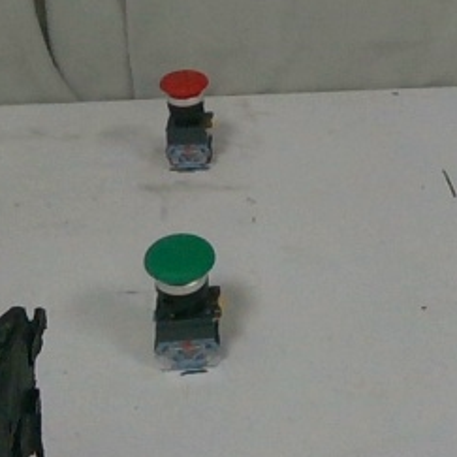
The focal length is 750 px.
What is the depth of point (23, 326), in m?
0.097
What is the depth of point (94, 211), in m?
0.568
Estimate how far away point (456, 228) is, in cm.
53.8
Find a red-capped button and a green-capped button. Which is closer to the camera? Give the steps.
Red-capped button: pixel (181, 85), depth: about 58.4 cm
Green-capped button: pixel (181, 260), depth: about 40.2 cm
Comparison: 40.2 < 58.4
Closer: green-capped button
